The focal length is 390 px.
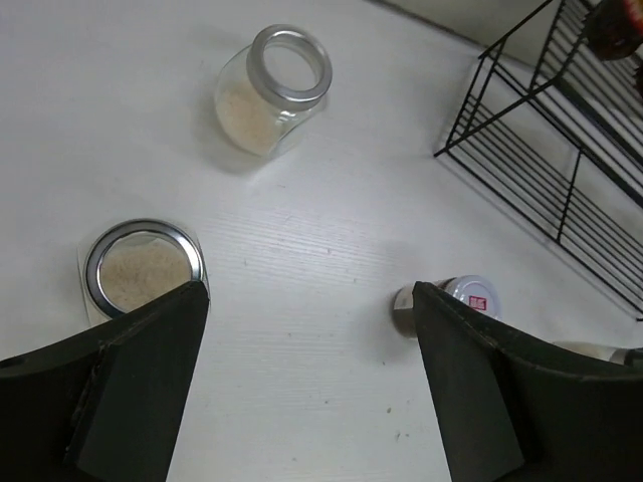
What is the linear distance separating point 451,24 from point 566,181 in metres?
0.288

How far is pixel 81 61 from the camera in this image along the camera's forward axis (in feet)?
1.136

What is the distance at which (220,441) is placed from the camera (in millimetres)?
331

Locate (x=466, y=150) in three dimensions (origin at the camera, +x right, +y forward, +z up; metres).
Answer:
(0.188, 0.516, 0.127)

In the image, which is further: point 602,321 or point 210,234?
point 602,321

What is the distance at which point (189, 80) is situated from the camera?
1.254ft

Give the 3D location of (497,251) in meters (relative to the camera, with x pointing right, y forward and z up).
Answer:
(0.223, 0.502, -0.006)

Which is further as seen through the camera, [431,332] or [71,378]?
[431,332]

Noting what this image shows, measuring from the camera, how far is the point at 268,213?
38.9 cm

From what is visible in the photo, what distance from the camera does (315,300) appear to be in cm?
39.0

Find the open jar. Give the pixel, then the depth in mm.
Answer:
(141, 269), 320 mm

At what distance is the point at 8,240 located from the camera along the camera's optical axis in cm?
29.9

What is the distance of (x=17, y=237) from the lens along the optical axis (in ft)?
0.990

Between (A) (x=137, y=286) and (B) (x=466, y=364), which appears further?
(A) (x=137, y=286)

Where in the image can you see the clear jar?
(271, 91)

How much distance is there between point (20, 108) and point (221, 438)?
1.052 feet

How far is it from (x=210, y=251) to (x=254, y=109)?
0.430 ft

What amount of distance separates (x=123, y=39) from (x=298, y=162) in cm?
19.9

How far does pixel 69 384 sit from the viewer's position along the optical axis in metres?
0.069
